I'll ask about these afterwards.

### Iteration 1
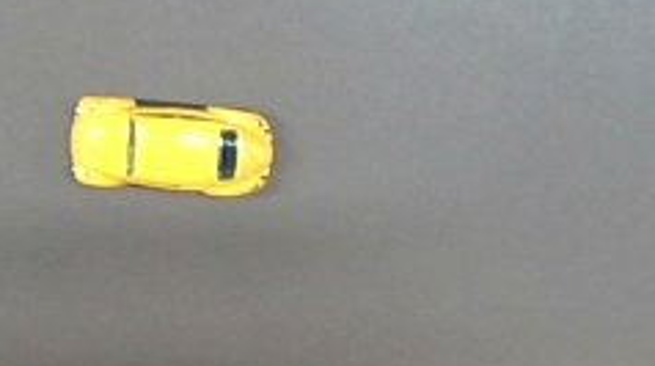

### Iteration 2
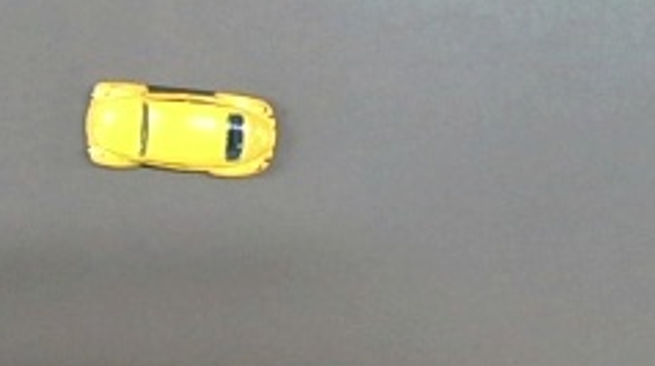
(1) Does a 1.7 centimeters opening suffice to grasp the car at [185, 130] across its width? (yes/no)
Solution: No.
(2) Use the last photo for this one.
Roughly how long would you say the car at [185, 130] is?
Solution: 10.9 centimeters.
